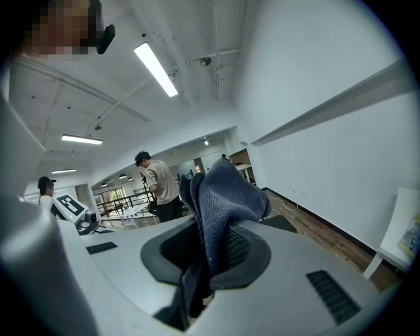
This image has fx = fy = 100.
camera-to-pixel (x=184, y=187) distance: 10 centimetres
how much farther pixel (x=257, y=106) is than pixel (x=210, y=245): 158 centimetres
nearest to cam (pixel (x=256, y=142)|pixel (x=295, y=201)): pixel (x=295, y=201)
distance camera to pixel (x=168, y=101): 254 centimetres
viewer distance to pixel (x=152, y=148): 318 centimetres
